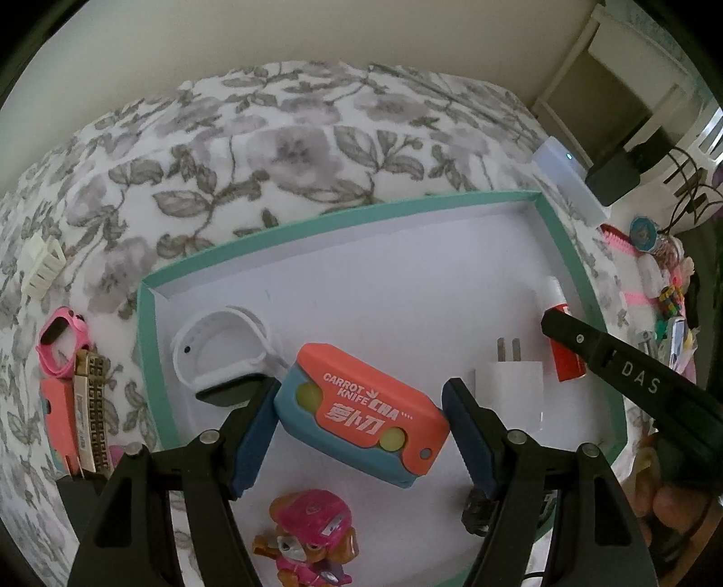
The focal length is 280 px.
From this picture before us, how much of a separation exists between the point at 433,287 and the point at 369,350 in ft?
0.19

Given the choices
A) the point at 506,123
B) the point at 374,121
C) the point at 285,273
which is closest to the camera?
the point at 285,273

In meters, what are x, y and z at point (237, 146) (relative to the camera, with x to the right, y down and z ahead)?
(-0.095, -0.127, 0.172)

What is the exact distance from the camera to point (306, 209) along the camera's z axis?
17.5cm

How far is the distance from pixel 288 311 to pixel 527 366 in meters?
0.14

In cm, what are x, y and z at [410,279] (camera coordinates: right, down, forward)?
(3.1, -1.9, 16.7)

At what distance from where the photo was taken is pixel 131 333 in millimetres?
135

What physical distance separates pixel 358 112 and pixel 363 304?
191mm

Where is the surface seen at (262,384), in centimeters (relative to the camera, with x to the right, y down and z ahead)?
(-3.7, 2.8, 9.8)

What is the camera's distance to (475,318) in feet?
0.55

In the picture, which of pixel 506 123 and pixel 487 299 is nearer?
pixel 487 299

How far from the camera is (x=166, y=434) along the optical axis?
102 mm

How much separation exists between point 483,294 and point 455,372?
5.7cm

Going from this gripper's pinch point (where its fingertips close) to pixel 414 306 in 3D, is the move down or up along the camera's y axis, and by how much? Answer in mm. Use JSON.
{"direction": "up", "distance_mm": 37}

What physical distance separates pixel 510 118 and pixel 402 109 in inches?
6.75

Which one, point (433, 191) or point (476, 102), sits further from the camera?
point (476, 102)

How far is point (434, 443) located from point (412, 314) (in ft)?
0.27

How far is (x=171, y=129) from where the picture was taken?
0.601ft

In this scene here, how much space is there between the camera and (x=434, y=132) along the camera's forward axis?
21.7 cm

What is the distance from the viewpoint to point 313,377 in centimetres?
9.8

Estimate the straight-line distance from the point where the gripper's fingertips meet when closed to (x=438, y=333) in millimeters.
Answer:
59

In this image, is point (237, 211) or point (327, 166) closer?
point (237, 211)

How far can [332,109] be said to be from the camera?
210 mm

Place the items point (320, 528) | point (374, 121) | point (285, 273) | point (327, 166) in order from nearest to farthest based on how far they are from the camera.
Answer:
1. point (320, 528)
2. point (285, 273)
3. point (327, 166)
4. point (374, 121)

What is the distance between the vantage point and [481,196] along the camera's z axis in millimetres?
167

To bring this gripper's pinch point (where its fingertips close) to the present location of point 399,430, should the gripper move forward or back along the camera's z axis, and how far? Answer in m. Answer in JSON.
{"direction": "back", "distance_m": 0.032}

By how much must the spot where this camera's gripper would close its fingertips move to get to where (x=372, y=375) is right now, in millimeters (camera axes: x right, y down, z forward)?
(5, -10, -29)
